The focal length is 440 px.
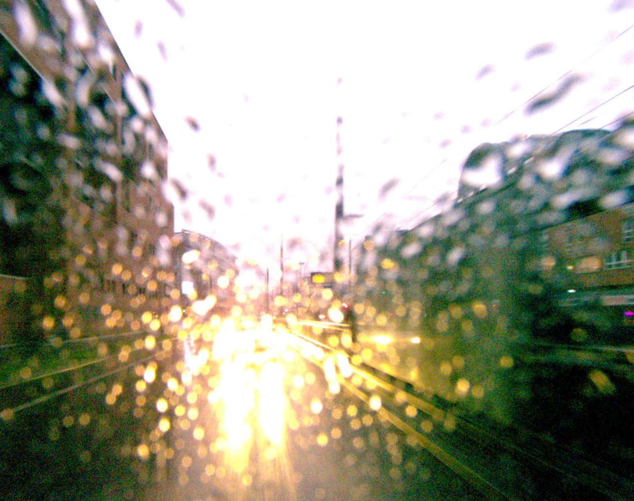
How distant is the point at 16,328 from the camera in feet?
60.6

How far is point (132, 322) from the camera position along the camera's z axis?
33.5 metres

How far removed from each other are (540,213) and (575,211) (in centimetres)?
40

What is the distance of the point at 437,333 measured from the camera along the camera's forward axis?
673 centimetres

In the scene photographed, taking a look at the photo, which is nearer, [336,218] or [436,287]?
[436,287]

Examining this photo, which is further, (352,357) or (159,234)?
(159,234)

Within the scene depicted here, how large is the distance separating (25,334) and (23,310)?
1127mm

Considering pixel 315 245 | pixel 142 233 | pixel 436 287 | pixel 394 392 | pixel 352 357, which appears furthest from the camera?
pixel 142 233

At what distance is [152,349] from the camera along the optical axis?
2859cm

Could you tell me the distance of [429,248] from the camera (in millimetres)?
7052

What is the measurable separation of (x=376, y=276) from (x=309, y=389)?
2.89 meters

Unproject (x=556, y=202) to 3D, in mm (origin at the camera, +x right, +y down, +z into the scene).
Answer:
(2818, -515, 5976)

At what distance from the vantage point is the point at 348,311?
544 inches

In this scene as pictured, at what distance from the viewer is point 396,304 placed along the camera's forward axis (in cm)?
847

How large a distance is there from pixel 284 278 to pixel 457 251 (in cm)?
3955

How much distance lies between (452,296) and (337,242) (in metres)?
13.2

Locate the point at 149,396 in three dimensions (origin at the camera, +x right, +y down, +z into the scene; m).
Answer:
(-3.61, 3.10, 8.76)

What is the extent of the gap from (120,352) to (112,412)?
1332 centimetres

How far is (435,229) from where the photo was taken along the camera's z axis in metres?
6.89

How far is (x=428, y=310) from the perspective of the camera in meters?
6.86

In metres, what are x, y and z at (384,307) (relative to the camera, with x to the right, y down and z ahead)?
(1.32, 1.20, 9.27)

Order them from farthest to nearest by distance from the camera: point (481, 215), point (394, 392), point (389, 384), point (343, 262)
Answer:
point (481, 215), point (343, 262), point (389, 384), point (394, 392)

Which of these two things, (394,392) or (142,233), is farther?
(142,233)
